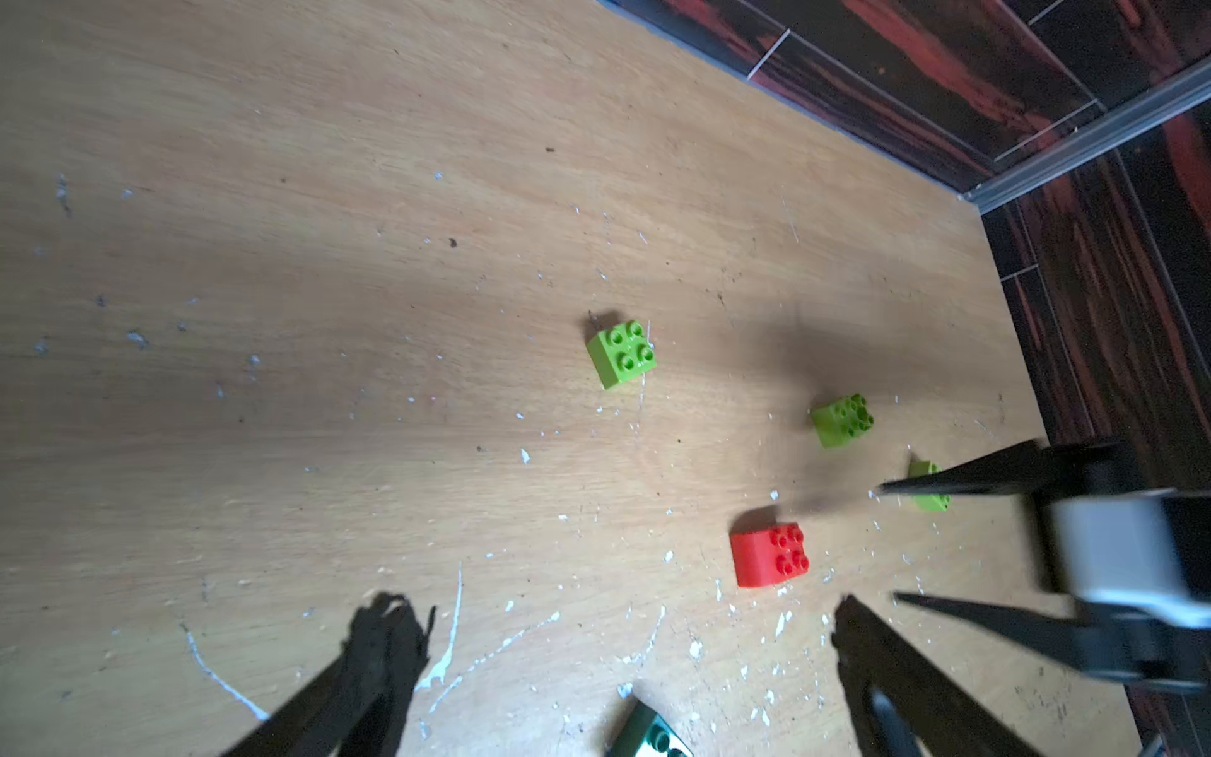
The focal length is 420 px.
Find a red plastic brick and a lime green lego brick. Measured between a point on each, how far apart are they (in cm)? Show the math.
Red plastic brick: at (767, 553), depth ≈ 27.9 cm
Lime green lego brick: at (620, 351), depth ≈ 26.3 cm
Offset across the image ≈ 15.6 cm
Depth offset = 27.9 − 26.3 = 1.6 cm
Straight-line distance = √(offset across the image² + depth offset²) = √(15.6² + 1.6²) = 15.7 cm
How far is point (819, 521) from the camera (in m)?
0.34
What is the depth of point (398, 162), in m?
0.24
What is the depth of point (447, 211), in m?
0.25
